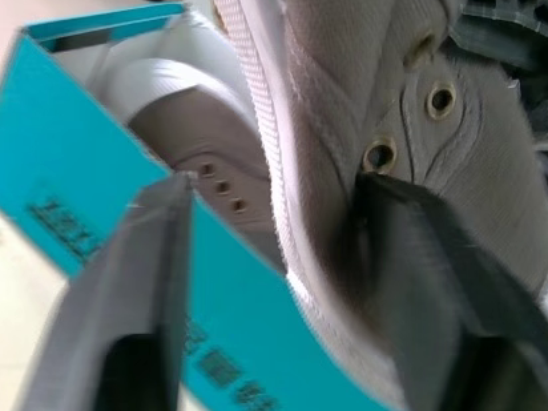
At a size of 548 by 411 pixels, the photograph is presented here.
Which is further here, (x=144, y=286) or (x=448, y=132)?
(x=448, y=132)

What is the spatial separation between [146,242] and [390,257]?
4.1cm

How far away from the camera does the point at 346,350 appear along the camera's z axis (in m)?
0.102

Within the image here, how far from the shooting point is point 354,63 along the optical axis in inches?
3.24

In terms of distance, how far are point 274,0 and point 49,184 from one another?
155 mm

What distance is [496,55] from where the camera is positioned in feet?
0.397

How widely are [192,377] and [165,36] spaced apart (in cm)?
16.5

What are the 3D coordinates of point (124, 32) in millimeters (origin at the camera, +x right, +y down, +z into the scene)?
(-68, -79, 229)

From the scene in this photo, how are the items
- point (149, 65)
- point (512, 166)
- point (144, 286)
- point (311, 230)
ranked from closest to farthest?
point (144, 286) → point (311, 230) → point (512, 166) → point (149, 65)

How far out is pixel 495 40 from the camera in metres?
0.120

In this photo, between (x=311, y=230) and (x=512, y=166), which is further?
(x=512, y=166)

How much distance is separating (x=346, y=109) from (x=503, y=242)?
0.071 metres

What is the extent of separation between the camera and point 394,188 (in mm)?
93

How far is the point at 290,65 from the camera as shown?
82 mm

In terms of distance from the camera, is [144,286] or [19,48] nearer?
[144,286]

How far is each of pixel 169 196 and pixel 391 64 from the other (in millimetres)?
44

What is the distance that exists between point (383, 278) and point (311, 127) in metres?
0.031

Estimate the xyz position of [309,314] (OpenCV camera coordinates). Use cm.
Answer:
(0.7, 2.1, 10.5)

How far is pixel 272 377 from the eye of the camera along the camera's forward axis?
20.7 centimetres

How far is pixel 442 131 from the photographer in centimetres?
10.9

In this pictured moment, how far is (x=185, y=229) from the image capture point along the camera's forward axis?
0.273ft

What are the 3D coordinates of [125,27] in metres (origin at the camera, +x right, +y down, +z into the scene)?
(-0.067, -0.081, 0.228)

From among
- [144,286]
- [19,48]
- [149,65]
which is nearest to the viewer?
[144,286]
